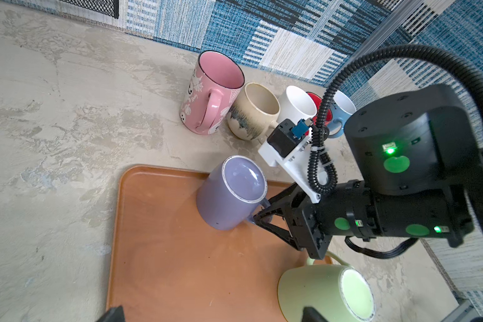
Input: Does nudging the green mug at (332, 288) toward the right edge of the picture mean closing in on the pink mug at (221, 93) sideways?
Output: no
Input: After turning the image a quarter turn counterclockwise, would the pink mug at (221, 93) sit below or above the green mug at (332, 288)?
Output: below
